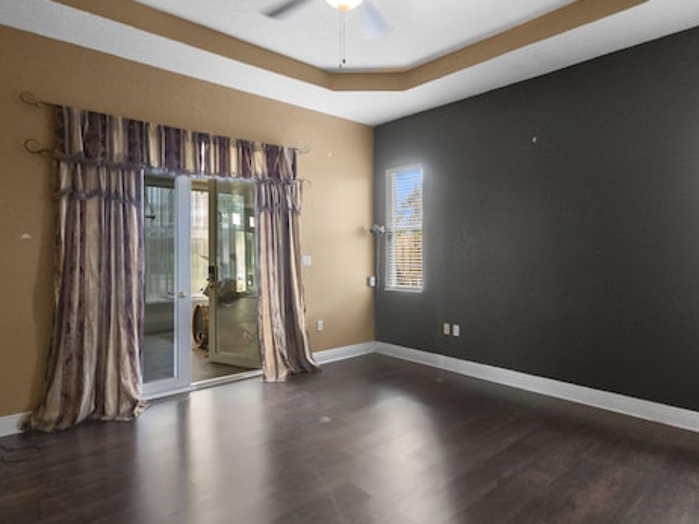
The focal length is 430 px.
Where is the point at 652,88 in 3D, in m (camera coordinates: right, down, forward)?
(2.44, -1.39, 3.28)

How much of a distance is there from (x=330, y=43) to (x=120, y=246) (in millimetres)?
2546

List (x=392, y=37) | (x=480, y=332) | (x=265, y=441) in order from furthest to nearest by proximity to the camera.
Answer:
1. (x=480, y=332)
2. (x=392, y=37)
3. (x=265, y=441)

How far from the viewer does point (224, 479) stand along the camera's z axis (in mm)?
2635

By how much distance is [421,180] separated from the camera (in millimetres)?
5280

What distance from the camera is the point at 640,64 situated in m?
3.35

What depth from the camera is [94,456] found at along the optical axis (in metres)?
3.01

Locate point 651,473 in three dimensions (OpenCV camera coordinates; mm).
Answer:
(1855, 1295, 2445)

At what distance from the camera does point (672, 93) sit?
125 inches

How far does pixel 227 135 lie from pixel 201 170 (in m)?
0.53

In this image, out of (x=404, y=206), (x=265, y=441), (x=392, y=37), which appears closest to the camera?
(x=265, y=441)

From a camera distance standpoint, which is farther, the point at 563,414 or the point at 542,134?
the point at 542,134

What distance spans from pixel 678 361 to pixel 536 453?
56.3 inches

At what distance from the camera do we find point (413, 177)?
540 centimetres

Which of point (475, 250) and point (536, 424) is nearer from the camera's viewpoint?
point (536, 424)

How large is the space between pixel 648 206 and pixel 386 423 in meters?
2.74

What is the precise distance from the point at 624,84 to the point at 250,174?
359 cm

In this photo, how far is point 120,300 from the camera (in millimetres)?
3821

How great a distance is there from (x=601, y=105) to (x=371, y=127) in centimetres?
300

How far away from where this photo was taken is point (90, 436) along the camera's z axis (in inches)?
132

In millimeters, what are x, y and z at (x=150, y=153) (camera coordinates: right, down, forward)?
(-1748, -958, 4026)

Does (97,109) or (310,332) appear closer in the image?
(97,109)

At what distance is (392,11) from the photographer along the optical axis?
3371 mm
